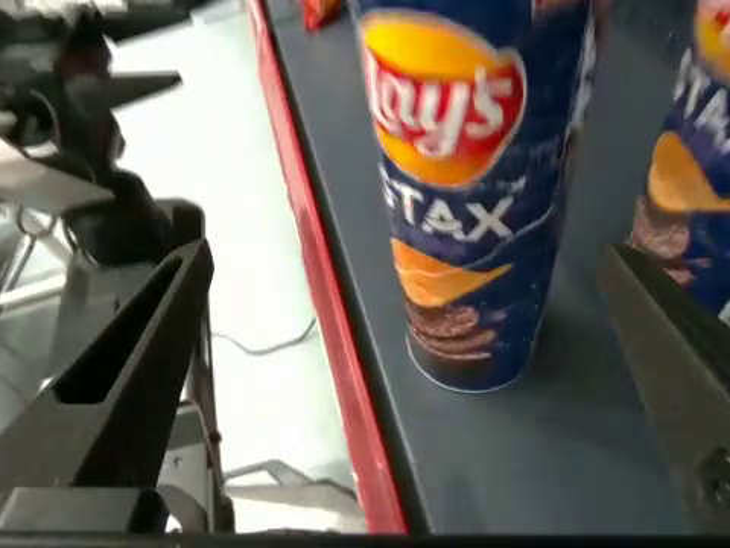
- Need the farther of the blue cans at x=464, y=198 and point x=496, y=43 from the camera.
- The blue cans at x=464, y=198 is the farther one.
